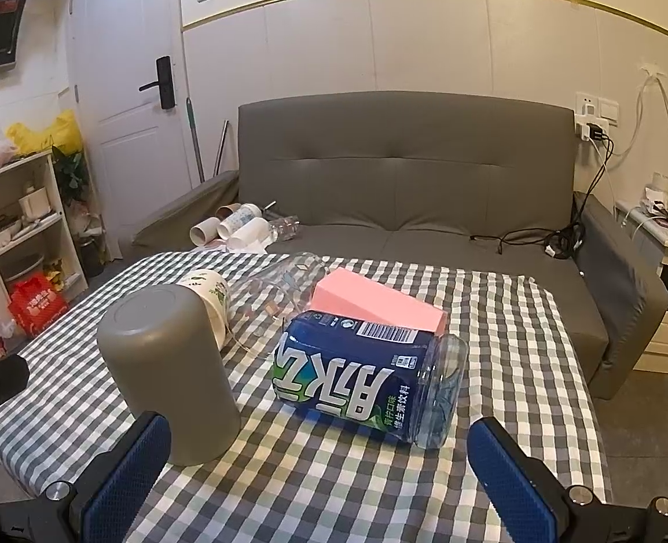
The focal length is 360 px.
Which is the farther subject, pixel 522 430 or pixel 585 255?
pixel 585 255

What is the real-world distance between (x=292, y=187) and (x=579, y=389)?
111.5cm

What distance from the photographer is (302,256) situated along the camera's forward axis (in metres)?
0.469

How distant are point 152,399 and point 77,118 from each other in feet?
7.306

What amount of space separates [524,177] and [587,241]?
0.271m

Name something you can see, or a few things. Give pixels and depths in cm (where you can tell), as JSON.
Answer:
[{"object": "pink box", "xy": [378, 303], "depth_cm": 25.9}, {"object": "clear glass", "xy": [281, 289]}]

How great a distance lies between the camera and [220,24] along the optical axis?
1141mm

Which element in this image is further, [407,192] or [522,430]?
[407,192]

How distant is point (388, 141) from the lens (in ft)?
3.527

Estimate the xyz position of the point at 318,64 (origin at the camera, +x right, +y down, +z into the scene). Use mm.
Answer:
(-49, -747, 1129)

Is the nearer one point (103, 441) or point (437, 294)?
point (103, 441)

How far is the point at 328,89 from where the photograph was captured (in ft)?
3.807

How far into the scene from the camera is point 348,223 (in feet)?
3.845

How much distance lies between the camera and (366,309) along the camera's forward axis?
0.254m

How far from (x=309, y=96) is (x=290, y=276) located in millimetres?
947

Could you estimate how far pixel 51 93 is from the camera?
146.3cm

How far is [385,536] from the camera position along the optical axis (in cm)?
14.7

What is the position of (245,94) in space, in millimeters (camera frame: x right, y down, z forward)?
(-335, -708, 1256)
